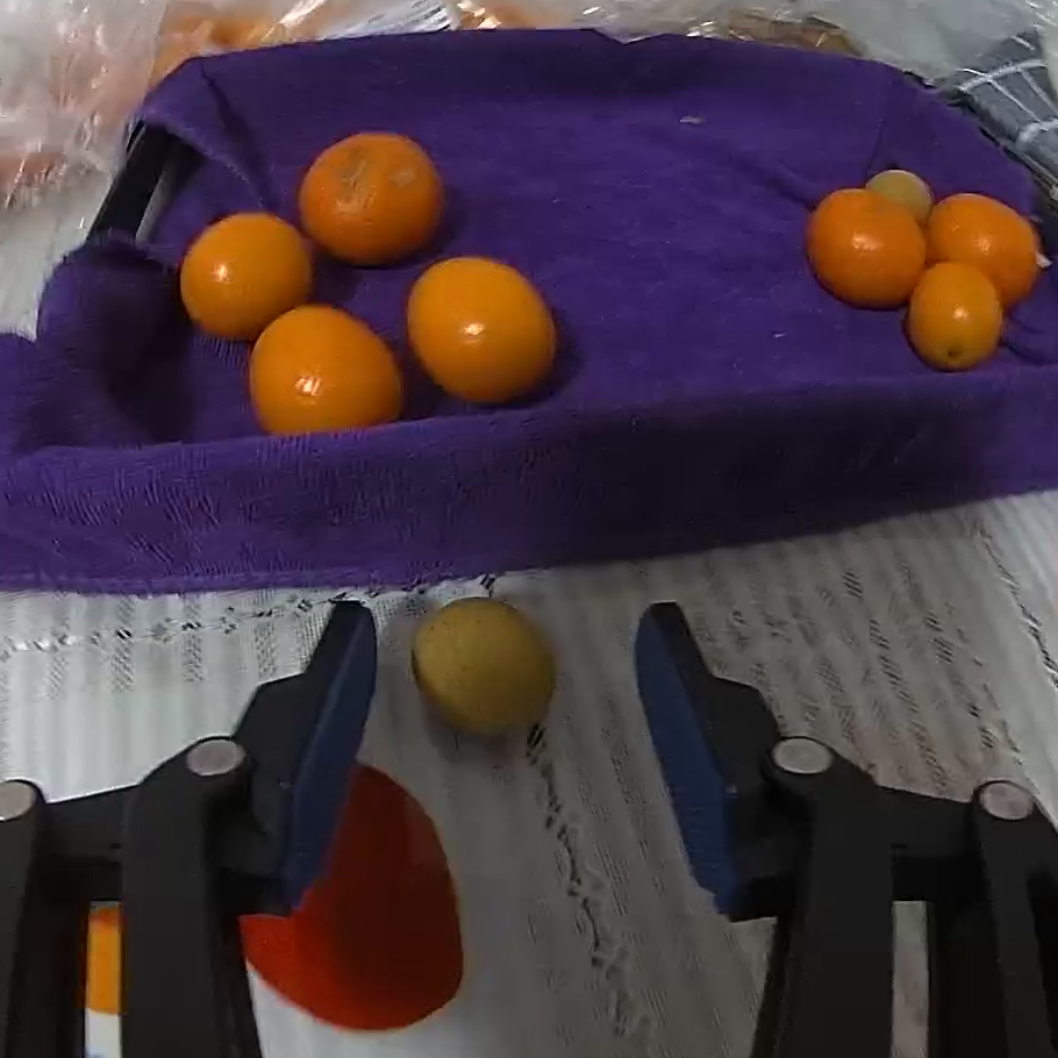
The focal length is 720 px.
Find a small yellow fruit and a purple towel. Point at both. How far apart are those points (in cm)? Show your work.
Small yellow fruit: at (481, 657), depth ≈ 11.4 cm
Purple towel: at (714, 400), depth ≈ 12.8 cm
Gap across the image ≈ 6.0 cm
Depth gap = 12.8 - 11.4 = 1.4 cm
Distance = √(gap across the image² + depth gap²) = √(6.0² + 1.4²) = 6.2 cm
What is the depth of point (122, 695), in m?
0.12
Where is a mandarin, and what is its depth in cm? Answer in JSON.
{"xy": [863, 242], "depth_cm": 18.6}
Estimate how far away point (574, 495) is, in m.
0.13
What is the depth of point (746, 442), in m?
0.13
